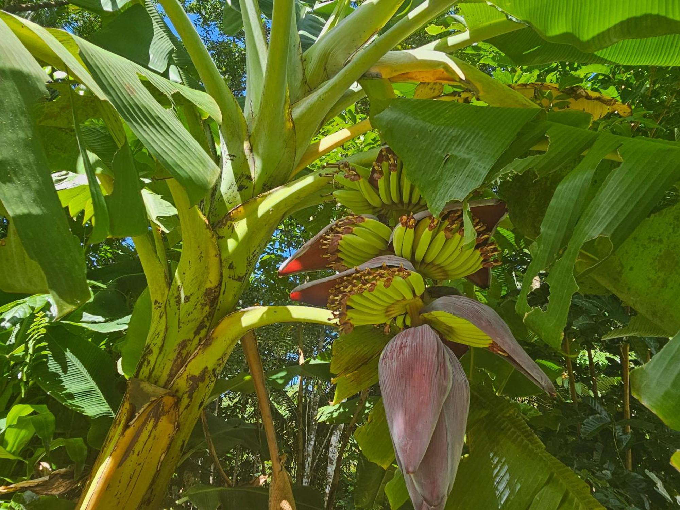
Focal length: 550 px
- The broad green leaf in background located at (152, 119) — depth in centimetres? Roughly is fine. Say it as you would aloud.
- One hundred five centimetres
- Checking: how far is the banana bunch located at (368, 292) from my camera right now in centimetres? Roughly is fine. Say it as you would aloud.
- One hundred twelve centimetres
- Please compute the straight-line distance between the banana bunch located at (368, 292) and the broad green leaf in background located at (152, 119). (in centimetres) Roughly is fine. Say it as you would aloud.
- Fifty-three centimetres
